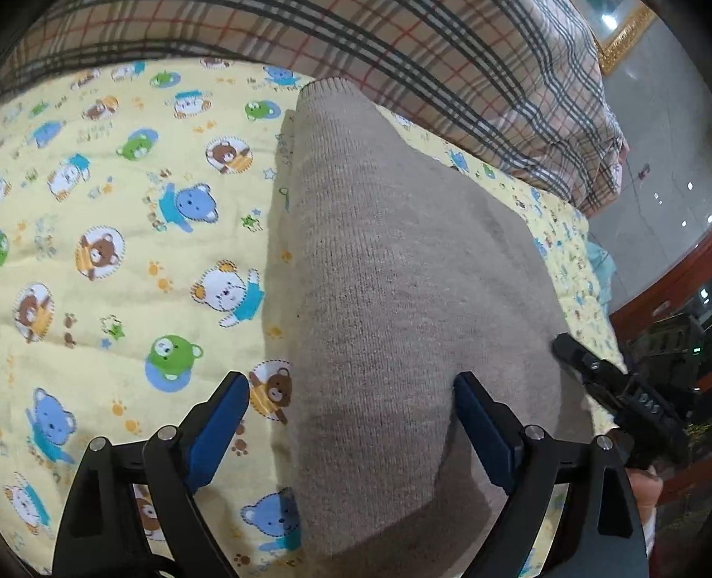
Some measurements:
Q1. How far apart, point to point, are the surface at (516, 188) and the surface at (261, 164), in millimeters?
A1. 343 millimeters.

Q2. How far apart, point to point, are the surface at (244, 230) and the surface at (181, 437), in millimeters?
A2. 92 millimeters.

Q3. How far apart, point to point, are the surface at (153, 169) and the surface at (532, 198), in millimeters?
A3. 443 millimeters.

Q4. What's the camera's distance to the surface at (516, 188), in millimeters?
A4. 327 millimeters.

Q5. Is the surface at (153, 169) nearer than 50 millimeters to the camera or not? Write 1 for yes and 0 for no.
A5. 0

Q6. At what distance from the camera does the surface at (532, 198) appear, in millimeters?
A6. 342 millimeters.

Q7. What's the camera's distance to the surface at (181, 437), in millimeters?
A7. 56 millimeters.

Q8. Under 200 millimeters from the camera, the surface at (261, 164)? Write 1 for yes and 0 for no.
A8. 1

